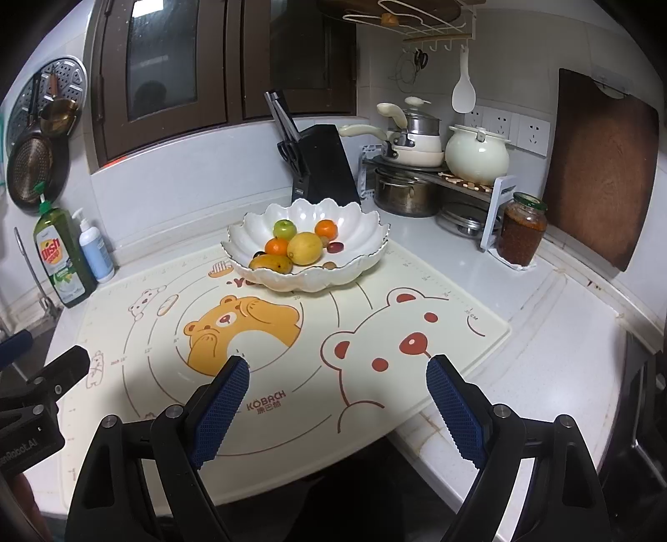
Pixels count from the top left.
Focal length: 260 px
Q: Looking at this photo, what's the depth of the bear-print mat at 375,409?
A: 243 mm
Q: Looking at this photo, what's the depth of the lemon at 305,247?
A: 408 mm
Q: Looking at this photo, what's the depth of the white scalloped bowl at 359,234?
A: 495 mm
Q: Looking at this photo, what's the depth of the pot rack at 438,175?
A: 540 mm
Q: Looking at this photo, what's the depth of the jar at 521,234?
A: 415 mm
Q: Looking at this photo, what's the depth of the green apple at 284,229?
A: 477 mm
